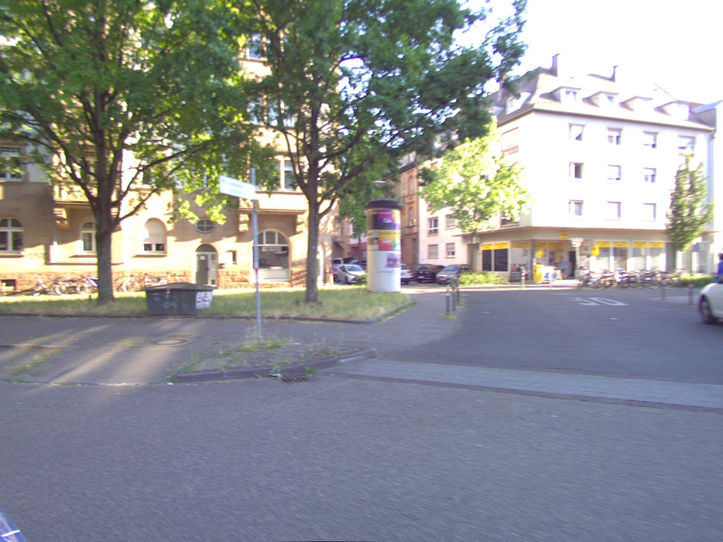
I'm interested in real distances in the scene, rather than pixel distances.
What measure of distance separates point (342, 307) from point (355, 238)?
4500 centimetres

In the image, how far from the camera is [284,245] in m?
27.4

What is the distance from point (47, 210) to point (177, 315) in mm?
16202

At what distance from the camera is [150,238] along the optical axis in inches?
970

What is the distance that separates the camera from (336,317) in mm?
10859

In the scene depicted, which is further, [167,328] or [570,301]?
[570,301]

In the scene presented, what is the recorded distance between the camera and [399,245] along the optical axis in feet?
63.9

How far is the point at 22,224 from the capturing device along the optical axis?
1009 inches

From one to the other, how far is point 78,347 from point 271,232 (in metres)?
21.6

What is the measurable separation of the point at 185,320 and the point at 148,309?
9.08 ft

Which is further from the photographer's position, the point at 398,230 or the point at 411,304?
the point at 398,230

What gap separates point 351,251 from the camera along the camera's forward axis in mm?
71337

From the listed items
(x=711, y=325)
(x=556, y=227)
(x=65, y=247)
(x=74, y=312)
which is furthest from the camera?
(x=556, y=227)

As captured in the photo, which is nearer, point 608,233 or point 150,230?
point 150,230

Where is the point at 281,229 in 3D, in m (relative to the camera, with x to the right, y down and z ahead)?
(-4.87, -2.46, 27.03)

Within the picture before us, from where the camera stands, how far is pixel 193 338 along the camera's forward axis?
884 centimetres

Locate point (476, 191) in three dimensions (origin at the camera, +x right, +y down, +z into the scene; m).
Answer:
(7.90, -5.36, 31.89)

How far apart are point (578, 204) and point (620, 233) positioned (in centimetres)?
431

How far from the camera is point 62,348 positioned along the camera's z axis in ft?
26.2

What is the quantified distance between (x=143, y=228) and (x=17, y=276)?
6521 mm

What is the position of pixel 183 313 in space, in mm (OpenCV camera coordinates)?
(-4733, 1092, 11693)

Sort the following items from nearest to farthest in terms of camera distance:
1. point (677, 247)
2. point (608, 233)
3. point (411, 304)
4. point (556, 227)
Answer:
point (411, 304) → point (556, 227) → point (608, 233) → point (677, 247)

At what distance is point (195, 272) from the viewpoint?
25.5 m
